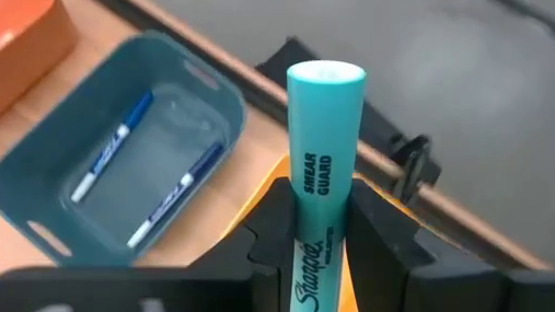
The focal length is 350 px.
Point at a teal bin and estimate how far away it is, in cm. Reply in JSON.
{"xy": [56, 182], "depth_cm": 34.8}
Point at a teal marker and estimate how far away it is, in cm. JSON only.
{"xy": [321, 153], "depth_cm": 8.5}
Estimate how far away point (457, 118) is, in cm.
125.9
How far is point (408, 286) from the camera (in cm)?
6.0
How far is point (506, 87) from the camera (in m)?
1.30
